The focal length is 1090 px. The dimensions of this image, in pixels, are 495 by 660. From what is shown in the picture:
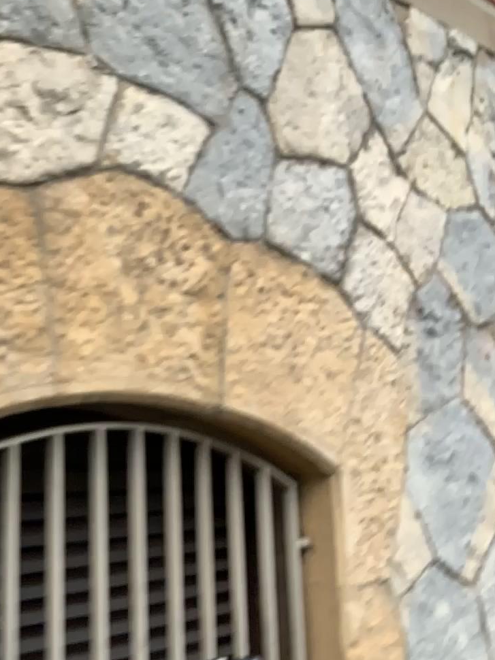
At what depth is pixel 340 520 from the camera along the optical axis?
2588 mm

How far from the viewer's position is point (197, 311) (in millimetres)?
2235

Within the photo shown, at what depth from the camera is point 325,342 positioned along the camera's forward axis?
2.58 meters

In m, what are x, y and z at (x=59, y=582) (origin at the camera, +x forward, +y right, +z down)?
(2.04, -0.35, 0.46)

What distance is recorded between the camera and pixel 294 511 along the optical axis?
8.27 ft

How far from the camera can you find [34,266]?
191 centimetres

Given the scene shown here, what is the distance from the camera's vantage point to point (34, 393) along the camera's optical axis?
73.7 inches

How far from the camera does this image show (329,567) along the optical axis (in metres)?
2.56

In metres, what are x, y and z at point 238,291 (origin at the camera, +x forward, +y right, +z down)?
(2.35, -0.02, -0.08)

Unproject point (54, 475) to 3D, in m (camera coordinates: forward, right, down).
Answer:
(1.98, -0.35, 0.26)

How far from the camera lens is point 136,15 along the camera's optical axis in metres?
2.18

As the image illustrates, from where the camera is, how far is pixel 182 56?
2291 millimetres
